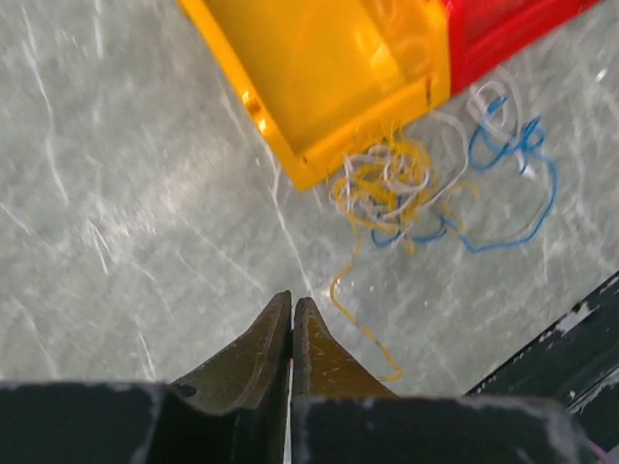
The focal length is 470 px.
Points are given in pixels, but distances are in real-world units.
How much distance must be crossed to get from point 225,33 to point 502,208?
237 millimetres

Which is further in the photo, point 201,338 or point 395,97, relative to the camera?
point 201,338

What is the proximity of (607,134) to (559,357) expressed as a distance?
17.7cm

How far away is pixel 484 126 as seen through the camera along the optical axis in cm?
35.0

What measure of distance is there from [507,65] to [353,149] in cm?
13.9

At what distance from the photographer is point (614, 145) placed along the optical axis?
1.181 ft

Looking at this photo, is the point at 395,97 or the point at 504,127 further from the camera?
the point at 504,127

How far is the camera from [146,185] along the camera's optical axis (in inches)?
13.23

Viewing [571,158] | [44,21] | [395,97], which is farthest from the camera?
[571,158]

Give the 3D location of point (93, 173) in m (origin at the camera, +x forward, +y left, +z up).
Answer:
(0.332, 0.151, 0.041)

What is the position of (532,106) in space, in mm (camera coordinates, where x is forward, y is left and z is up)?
(352, -166, 93)

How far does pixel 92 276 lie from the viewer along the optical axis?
339 millimetres

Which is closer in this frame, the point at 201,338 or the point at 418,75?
the point at 418,75

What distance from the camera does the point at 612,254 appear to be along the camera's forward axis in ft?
1.209

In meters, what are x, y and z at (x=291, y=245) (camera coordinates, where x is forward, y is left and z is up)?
(0.348, 0.013, -0.010)

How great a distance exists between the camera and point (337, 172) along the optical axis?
1.133 feet

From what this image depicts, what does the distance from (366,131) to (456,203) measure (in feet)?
0.325

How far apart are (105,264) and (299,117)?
0.173 meters

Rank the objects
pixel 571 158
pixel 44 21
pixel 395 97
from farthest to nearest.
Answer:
pixel 571 158, pixel 44 21, pixel 395 97

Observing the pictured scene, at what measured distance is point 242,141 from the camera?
13.32 inches

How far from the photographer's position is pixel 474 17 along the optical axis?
1.117 feet

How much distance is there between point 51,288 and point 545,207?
14.65 inches

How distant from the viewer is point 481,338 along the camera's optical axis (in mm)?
367
